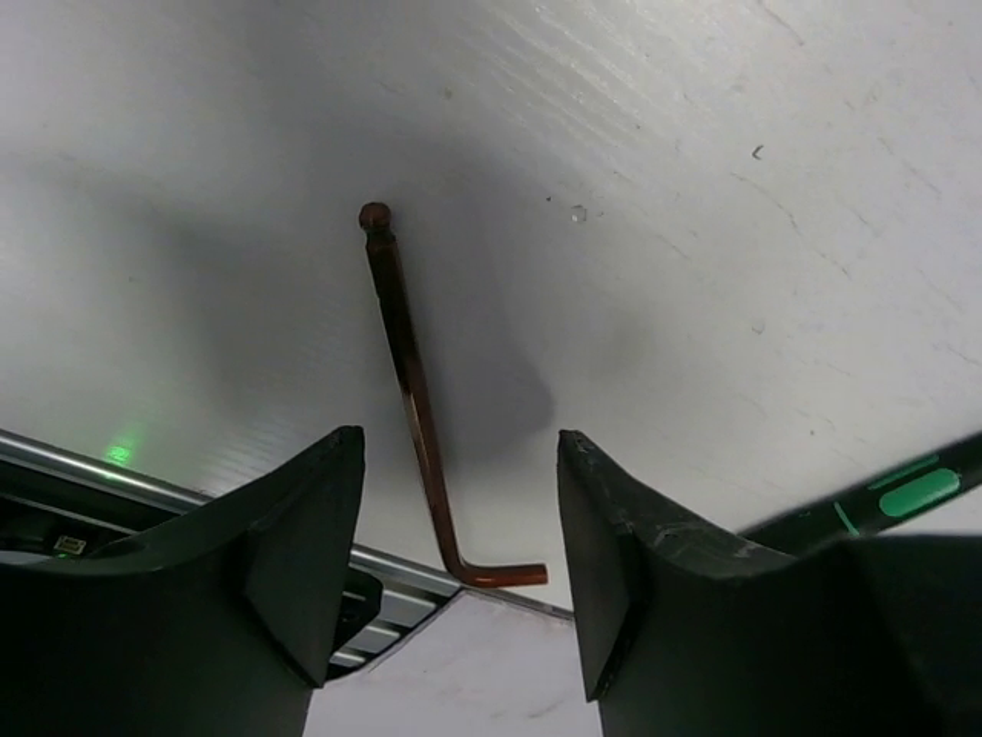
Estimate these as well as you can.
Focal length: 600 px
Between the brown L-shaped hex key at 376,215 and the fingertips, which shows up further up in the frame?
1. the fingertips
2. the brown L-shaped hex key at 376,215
2
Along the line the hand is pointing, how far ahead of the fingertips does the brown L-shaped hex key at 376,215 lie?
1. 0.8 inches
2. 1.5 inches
1
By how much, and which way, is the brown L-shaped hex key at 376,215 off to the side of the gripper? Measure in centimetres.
1.5 centimetres left
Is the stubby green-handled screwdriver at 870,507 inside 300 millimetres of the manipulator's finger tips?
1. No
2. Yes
2
